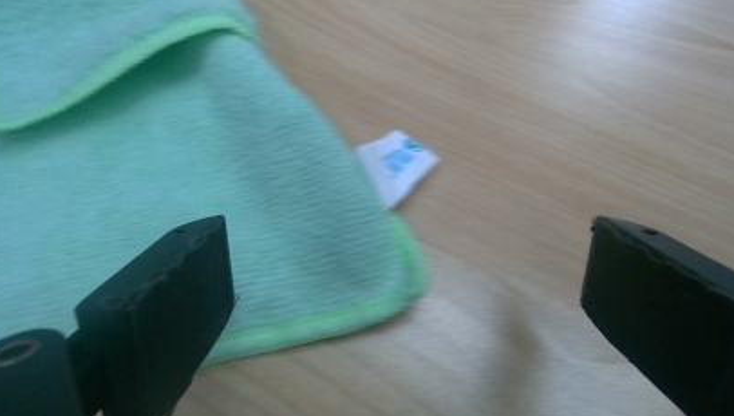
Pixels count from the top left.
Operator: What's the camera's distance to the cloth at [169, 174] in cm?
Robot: The cloth at [169, 174] has a depth from the camera of 12.9 centimetres.
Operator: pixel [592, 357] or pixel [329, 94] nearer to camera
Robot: Between pixel [329, 94] and pixel [592, 357], the nearer to the camera turns out to be pixel [592, 357].
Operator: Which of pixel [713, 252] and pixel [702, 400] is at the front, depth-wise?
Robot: Depth-wise, of pixel [713, 252] and pixel [702, 400], the nearer is pixel [702, 400].
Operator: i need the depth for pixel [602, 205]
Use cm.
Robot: From the look of it, pixel [602, 205] is 13.4 centimetres from the camera.
